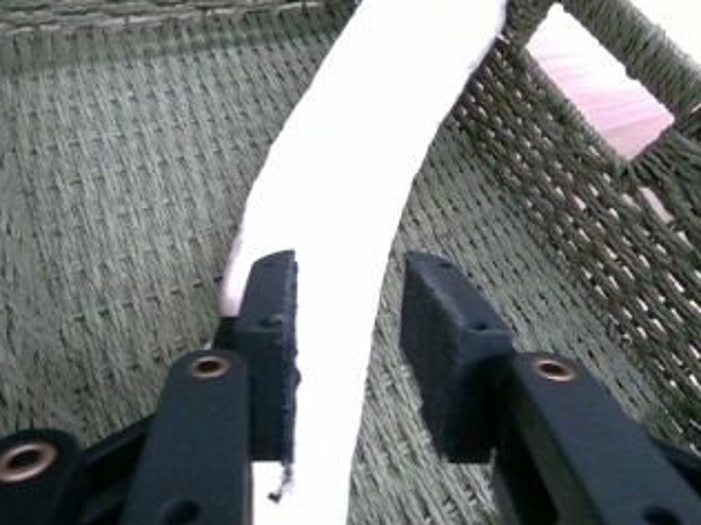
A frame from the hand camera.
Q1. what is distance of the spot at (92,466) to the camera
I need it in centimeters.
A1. The camera is 6.0 cm from the spot at (92,466).

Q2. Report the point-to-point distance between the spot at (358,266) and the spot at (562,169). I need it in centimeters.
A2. 13.8 cm

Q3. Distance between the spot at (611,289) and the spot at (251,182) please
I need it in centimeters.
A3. That's roughly 19.6 cm.

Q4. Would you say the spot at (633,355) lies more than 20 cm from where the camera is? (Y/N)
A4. Y

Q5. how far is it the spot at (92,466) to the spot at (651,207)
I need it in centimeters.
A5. 24.2 cm or so.

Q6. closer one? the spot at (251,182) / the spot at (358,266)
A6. It's the spot at (358,266).

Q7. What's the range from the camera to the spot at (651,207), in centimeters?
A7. Close to 22.7 cm.

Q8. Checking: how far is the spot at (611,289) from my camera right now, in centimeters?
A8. The spot at (611,289) sits about 25.8 cm away.

